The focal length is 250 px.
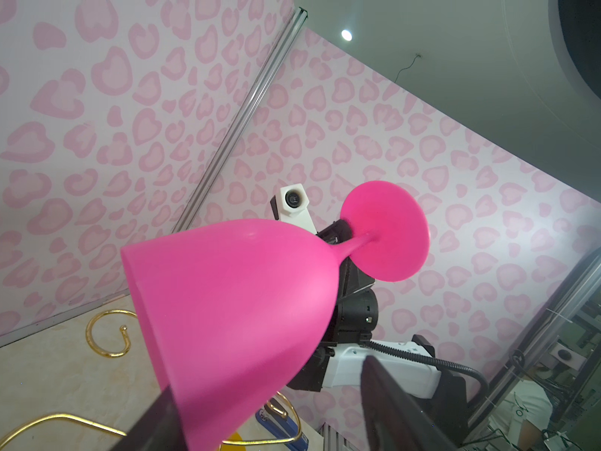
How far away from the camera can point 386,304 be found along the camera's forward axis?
0.798m

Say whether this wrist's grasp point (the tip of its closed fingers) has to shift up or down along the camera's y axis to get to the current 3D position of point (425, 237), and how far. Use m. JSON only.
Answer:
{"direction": "up", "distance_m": 0.043}

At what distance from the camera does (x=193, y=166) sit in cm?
72.5

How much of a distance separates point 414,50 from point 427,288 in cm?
219.9

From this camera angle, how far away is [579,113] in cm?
197.0

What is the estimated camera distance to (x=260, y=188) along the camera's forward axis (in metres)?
0.820

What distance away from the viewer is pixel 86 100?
1.249 ft

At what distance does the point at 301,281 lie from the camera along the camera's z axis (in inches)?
4.12

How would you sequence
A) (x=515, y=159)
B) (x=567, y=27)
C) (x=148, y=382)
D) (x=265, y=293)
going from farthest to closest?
1. (x=567, y=27)
2. (x=515, y=159)
3. (x=148, y=382)
4. (x=265, y=293)

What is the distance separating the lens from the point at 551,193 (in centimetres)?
73.7

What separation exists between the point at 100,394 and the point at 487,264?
99.0cm

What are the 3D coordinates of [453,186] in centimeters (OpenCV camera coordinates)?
(44.0, -10.6, 76.8)

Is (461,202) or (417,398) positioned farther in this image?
(461,202)

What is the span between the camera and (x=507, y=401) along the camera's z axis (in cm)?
72.8

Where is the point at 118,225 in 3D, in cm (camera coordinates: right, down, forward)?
(-44.7, 0.0, 58.5)

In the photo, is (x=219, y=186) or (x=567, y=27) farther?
(x=567, y=27)

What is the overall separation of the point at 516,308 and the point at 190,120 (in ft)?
3.280

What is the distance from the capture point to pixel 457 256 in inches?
30.31

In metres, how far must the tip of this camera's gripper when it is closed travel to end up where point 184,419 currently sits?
0.035

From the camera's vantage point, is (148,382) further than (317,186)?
No

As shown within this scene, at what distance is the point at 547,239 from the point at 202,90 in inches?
38.64

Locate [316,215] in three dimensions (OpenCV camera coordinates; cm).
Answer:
(4.7, -2.8, 80.9)

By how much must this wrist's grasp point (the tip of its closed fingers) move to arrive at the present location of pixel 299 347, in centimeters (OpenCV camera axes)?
(0.7, -0.5, 0.7)

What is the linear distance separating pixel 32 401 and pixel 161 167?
1.586 ft

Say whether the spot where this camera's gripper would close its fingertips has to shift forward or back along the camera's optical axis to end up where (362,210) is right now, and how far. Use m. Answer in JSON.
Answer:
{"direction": "forward", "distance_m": 0.108}

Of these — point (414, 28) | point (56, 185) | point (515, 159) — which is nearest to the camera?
point (56, 185)

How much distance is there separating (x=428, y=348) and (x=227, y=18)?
0.732 meters
